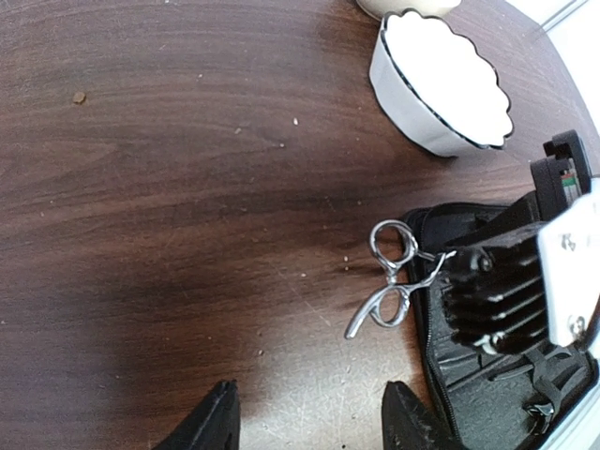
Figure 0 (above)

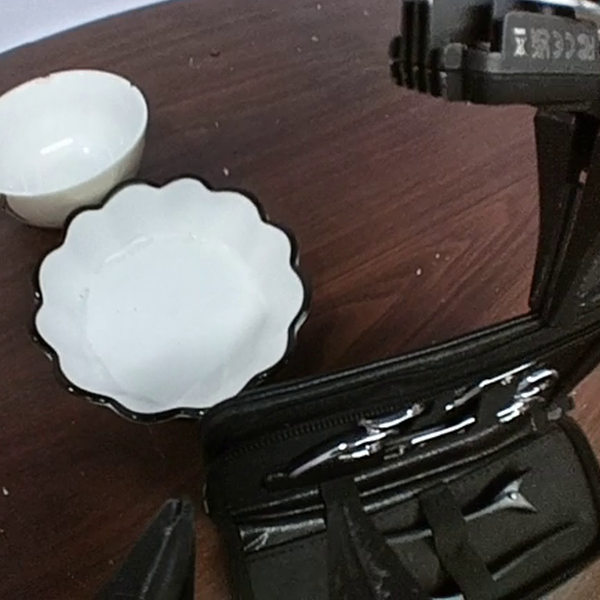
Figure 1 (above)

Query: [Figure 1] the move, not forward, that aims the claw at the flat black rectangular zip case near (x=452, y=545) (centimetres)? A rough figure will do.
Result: right: 10 / down: 12
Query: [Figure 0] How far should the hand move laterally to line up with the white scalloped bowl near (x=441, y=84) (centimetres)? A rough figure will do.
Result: right: 9
